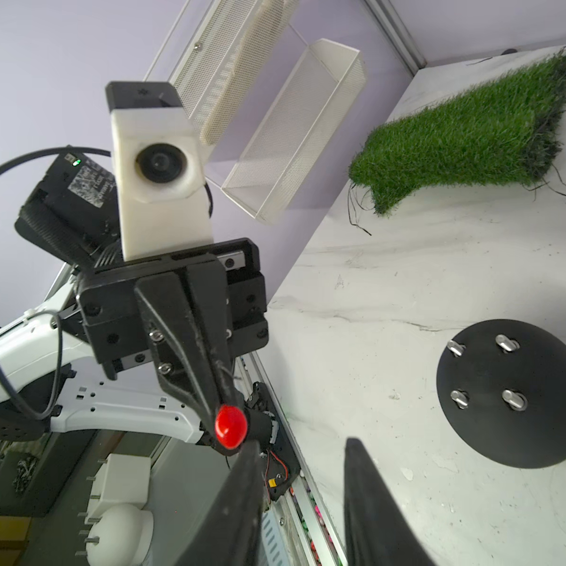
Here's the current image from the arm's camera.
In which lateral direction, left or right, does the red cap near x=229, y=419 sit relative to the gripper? left
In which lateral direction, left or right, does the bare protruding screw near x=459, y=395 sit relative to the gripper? right
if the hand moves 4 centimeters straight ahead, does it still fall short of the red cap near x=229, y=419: nope
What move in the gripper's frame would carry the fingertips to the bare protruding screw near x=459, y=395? right: 13.3 centimeters; down: 11.4 centimeters; forward: 13.4 centimeters
